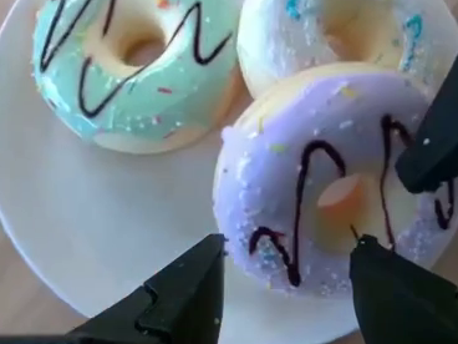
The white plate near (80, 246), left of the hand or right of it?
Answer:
It's left for the white plate near (80, 246).
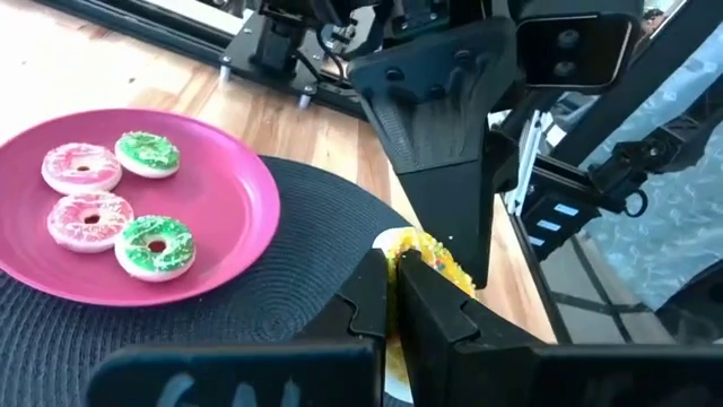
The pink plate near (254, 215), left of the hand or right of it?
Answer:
It's left for the pink plate near (254, 215).
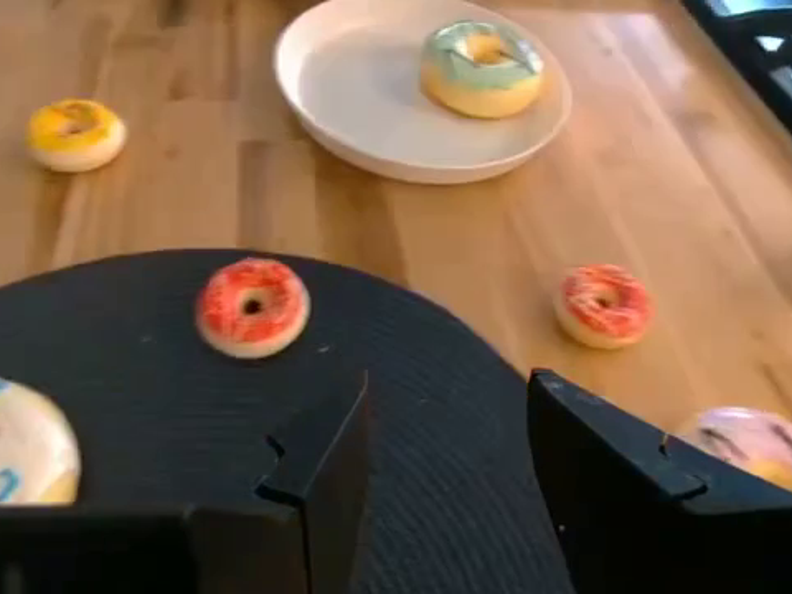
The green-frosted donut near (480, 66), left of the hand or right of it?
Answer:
It's right for the green-frosted donut near (480, 66).
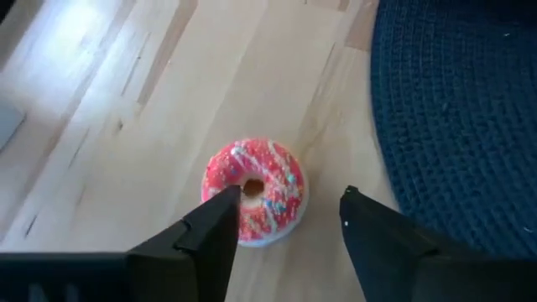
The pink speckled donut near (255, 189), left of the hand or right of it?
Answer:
It's left for the pink speckled donut near (255, 189).
